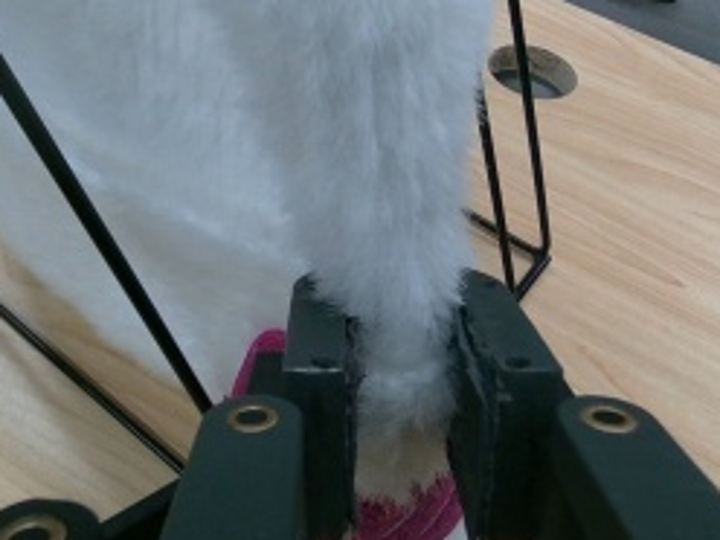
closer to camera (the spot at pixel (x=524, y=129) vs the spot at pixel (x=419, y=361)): the spot at pixel (x=419, y=361)
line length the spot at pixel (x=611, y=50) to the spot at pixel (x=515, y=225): 6.5 in
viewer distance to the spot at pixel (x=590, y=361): 9.4 in
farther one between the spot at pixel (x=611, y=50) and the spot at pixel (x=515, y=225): the spot at pixel (x=611, y=50)
